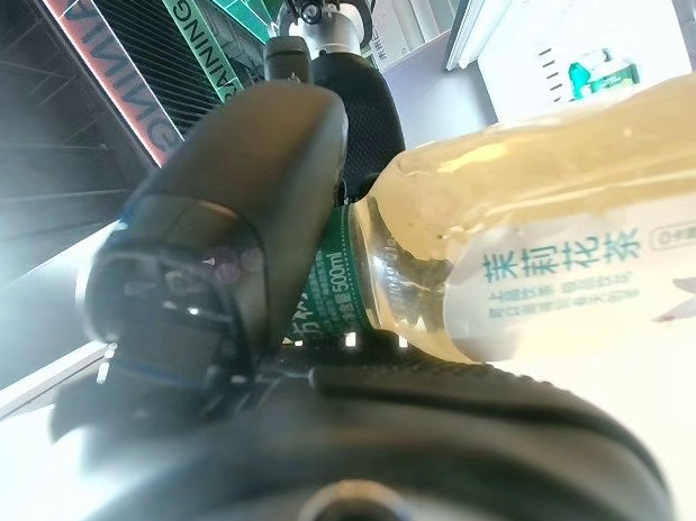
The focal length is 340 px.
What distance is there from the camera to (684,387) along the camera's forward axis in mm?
294

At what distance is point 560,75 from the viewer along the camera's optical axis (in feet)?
2.526

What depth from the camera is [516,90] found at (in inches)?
36.58

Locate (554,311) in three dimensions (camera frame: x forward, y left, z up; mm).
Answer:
(70, -40, -10)

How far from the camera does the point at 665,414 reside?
0.308 metres

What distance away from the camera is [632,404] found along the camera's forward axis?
31.1cm

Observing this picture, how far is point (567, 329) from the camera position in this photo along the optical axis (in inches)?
2.78

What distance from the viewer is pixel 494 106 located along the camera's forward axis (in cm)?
95.1

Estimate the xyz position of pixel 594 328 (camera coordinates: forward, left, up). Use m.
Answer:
(0.070, -0.048, -0.013)

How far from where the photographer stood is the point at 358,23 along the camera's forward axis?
0.269 meters
